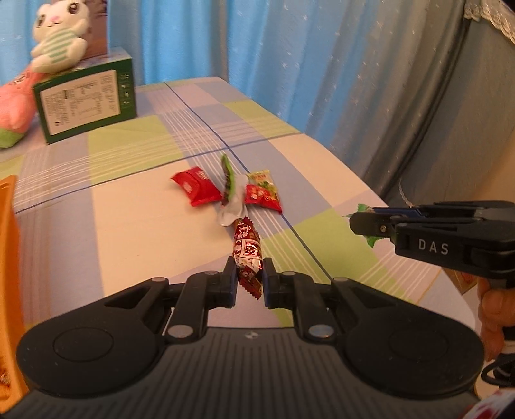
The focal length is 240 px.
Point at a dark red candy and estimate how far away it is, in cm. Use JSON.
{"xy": [201, 191], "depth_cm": 28.1}
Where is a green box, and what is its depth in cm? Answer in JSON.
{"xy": [84, 98], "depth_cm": 33.2}
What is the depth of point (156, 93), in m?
0.531
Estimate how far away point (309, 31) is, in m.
0.635
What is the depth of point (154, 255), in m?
0.231
